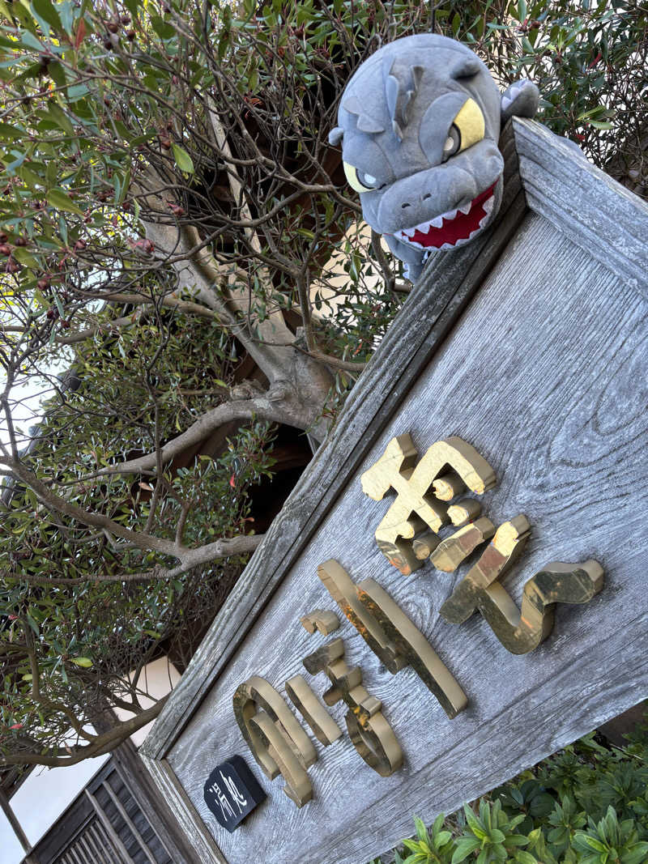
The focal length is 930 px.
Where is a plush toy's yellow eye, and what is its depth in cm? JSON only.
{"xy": [465, 129], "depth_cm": 66.6}
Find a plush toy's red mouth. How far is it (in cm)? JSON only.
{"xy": [451, 224], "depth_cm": 70.5}
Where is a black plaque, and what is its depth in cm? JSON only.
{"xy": [232, 792], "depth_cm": 109.9}
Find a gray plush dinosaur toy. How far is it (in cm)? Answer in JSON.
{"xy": [427, 142], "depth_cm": 66.6}
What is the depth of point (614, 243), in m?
0.685
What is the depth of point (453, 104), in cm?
66.0
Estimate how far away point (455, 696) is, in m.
0.852
